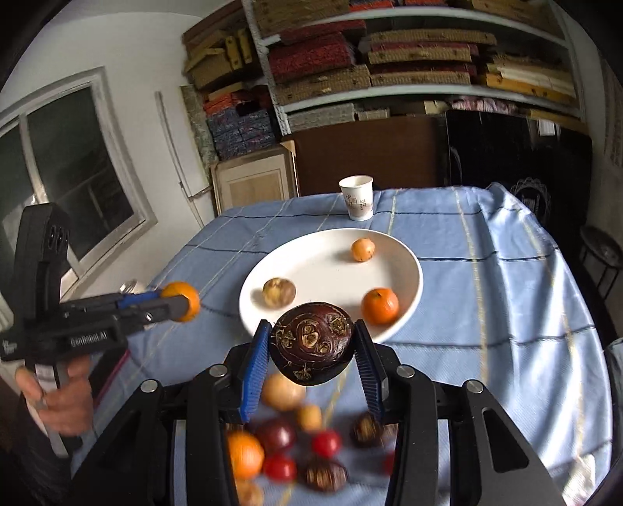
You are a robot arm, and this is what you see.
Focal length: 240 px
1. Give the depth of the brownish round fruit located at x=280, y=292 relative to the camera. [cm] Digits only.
32.0
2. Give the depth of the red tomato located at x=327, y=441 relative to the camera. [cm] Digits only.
17.1
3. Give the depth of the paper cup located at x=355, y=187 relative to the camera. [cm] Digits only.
45.9
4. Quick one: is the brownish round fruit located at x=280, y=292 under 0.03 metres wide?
no
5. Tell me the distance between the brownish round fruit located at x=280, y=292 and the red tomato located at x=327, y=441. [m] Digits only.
0.200
